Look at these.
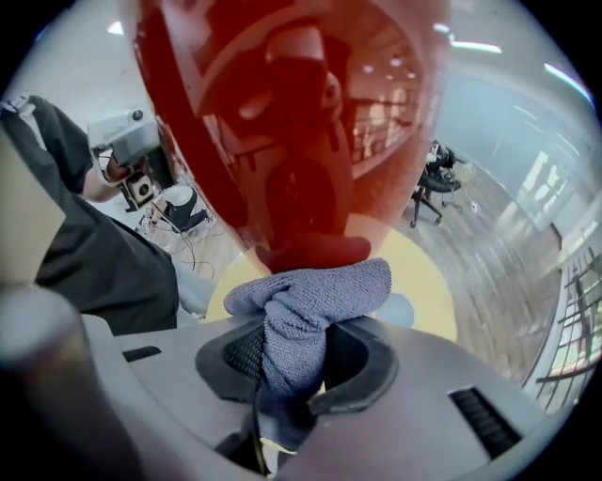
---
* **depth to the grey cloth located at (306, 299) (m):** 0.070
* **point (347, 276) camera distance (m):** 0.074
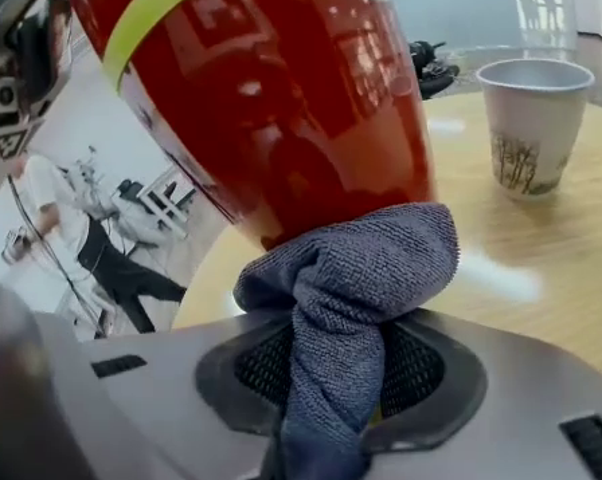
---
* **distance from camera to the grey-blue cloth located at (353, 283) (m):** 0.069
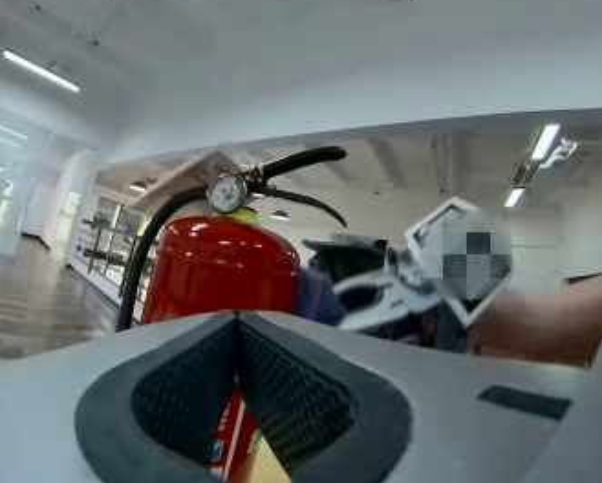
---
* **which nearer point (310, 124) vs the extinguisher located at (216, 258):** extinguisher located at (216, 258)
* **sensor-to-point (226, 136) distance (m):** 2.651
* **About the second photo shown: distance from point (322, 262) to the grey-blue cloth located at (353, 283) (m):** 0.014
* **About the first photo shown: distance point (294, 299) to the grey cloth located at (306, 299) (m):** 0.007
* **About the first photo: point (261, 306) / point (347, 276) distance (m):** 0.057
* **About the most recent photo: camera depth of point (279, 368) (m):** 0.091
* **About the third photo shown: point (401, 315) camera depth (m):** 0.218
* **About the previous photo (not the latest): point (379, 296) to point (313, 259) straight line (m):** 0.028
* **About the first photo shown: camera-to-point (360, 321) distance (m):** 0.076
